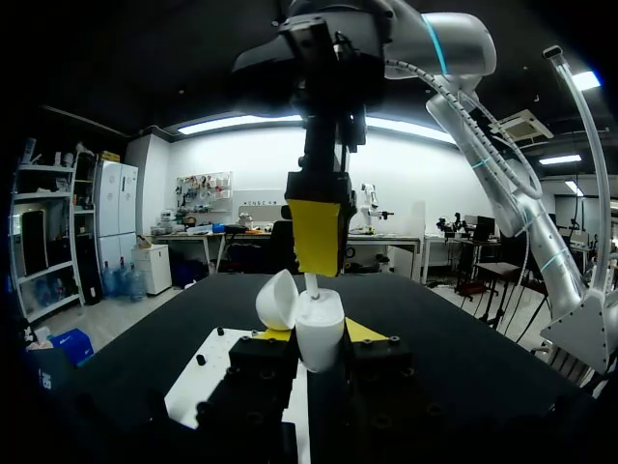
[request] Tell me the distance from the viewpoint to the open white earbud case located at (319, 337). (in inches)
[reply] around 3.8 inches
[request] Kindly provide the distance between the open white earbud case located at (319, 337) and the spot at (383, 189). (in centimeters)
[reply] around 327.4 centimeters
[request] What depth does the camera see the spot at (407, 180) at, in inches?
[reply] around 122.2 inches
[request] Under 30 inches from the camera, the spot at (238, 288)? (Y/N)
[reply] Y
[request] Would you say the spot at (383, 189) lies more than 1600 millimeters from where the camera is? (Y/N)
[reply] Y
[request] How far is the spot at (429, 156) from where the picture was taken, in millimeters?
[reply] around 3097 millimeters
